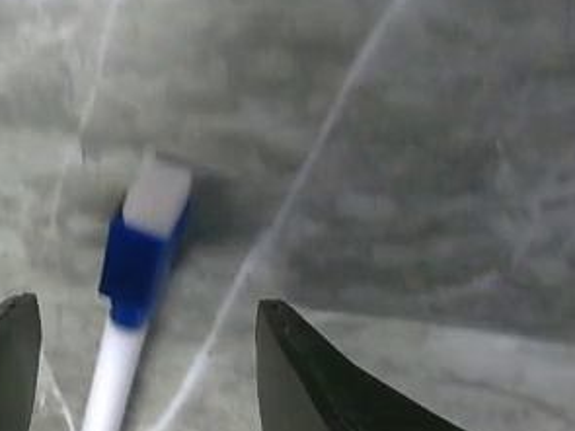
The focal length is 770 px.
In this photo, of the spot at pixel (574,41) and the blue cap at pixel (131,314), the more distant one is the blue cap at pixel (131,314).
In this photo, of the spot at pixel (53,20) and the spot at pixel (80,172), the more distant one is the spot at pixel (80,172).
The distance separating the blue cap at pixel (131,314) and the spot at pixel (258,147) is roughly 5cm.
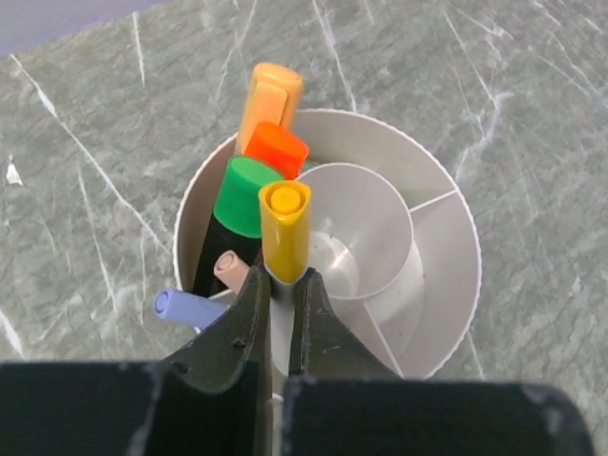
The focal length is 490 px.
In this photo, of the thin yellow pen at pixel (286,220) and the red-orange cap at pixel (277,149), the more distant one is the red-orange cap.
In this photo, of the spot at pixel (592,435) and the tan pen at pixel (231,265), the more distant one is the spot at pixel (592,435).
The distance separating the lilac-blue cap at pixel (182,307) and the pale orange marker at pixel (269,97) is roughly 10cm.
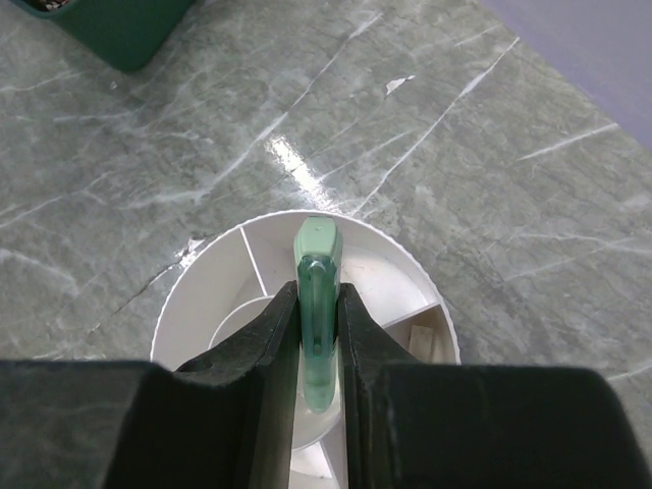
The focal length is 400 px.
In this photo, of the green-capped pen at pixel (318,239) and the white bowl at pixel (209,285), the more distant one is the white bowl.
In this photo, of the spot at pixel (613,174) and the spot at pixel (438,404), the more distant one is the spot at pixel (613,174).
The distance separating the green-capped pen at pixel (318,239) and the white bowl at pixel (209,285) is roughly 13cm.
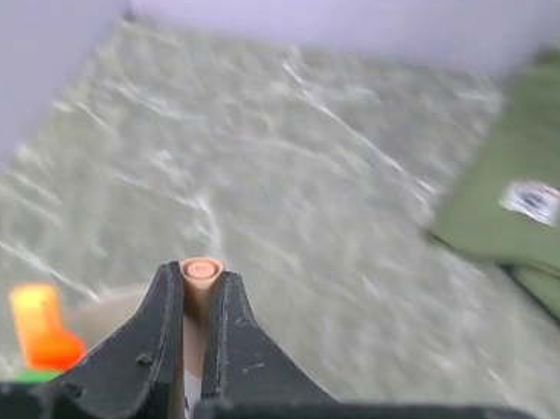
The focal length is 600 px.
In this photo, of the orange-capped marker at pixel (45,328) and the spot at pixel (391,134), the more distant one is the spot at pixel (391,134).
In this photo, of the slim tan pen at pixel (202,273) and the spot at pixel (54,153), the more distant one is the spot at pixel (54,153).
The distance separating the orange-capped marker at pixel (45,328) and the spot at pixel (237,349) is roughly 23cm.
